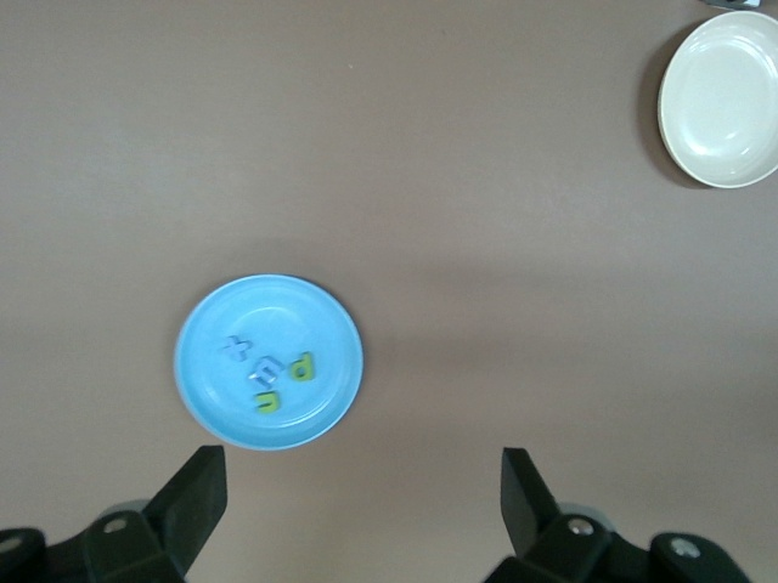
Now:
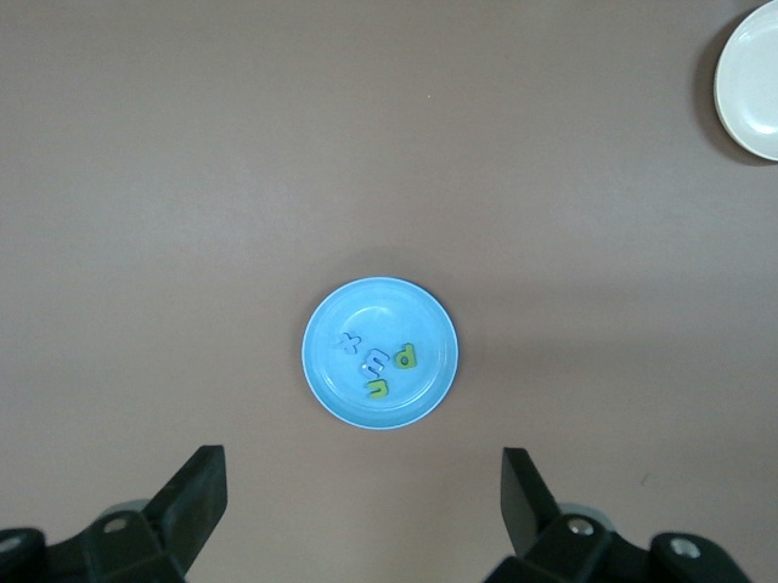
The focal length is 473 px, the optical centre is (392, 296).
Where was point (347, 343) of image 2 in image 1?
[234, 348]
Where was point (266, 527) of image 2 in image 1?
hidden
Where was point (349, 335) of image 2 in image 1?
[237, 339]
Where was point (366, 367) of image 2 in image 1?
[255, 377]
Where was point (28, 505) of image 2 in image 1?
out of view
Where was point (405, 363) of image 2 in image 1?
[301, 375]
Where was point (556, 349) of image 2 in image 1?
[471, 367]
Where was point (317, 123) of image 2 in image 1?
[213, 82]
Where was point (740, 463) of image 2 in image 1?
[645, 492]
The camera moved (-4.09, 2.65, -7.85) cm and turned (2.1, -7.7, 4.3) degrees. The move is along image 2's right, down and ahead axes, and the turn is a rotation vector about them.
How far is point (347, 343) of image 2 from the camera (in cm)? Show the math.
Match in image 1: (234, 348)
Lens distortion: small
Without the rotation = (234, 348) rotated by (-2.1, 7.7, -4.3) degrees = (306, 373)
Parallax in x = 306 - 347 = -41 px
Pixels from centre = 306 - 392 = -86 px
Depth = (focal length * move right - pixels from centre * move ahead) / parallax = (473 * (-4.09) - (-86) * (-7.85)) / (-41) = (-1934.57 - 675.1) / (-41) = -2609.67 / (-41) = 63.7 cm
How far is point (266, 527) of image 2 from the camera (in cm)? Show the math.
Match in image 1: hidden, so can't triangulate
Depth ~ 65.3 cm
